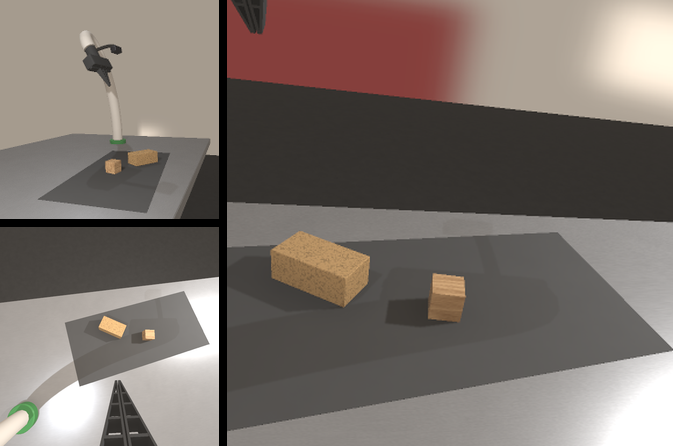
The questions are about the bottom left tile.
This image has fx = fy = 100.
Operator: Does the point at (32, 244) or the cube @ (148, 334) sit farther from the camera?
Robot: The point at (32, 244).
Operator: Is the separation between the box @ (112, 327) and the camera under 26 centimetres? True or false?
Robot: False.
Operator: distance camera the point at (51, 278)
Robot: 150.7 centimetres.
